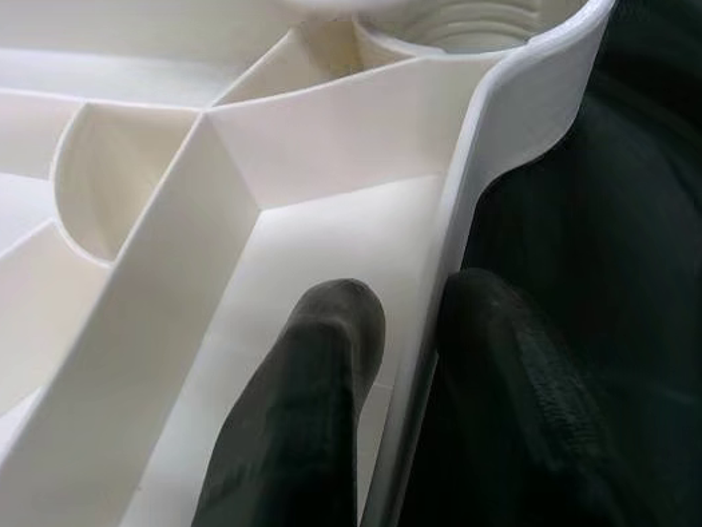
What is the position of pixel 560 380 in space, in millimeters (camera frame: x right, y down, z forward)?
(25, 14, 63)

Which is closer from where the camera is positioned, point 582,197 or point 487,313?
point 487,313

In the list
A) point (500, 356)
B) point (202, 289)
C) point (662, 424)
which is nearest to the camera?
point (500, 356)

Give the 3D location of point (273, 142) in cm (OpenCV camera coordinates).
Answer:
(-2.0, -3.1, 13.8)

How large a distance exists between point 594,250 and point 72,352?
0.368ft

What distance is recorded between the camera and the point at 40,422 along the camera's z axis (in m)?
0.110

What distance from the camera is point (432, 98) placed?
121 millimetres

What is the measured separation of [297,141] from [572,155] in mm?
66

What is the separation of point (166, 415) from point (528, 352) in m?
0.095

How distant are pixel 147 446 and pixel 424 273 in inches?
3.19

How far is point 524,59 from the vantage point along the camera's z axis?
0.110 metres

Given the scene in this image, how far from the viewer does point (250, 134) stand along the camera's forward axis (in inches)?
5.41

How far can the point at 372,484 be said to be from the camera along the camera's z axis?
0.263 feet

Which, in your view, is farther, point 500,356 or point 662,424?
point 662,424

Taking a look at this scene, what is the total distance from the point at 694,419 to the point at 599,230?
0.132ft

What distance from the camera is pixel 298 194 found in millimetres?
151

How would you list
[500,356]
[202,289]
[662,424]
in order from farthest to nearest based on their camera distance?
[202,289]
[662,424]
[500,356]

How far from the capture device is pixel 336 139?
5.32 inches

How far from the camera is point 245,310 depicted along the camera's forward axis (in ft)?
0.451

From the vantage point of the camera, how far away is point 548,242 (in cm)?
11.8

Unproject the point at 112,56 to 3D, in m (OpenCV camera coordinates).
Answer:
(-0.093, -0.080, 0.210)

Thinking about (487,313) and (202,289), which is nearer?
(487,313)

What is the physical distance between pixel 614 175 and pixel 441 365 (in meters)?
0.063
